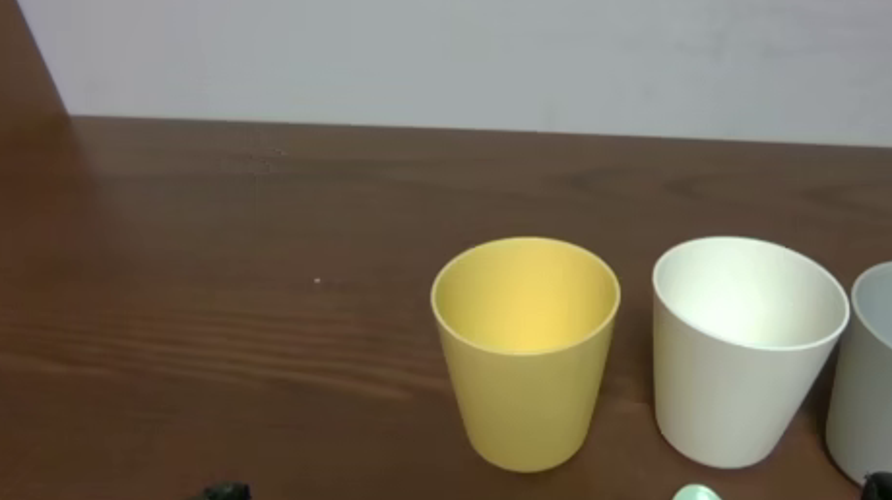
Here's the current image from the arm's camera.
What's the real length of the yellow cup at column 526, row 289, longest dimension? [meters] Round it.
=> 0.10 meters
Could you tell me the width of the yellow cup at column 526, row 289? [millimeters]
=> 66 millimeters
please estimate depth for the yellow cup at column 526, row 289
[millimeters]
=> 293 millimeters
